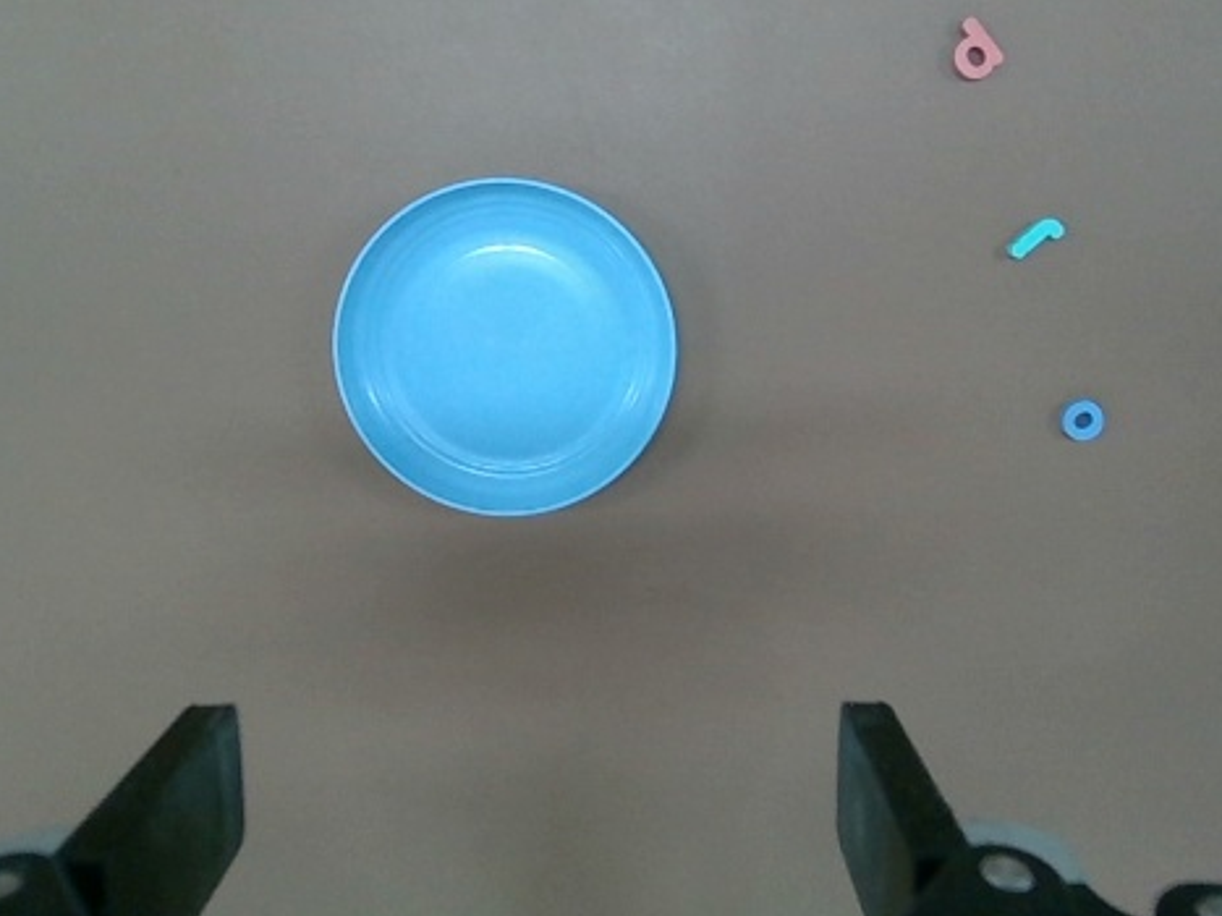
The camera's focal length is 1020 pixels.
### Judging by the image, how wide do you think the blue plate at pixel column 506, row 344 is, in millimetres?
199 mm

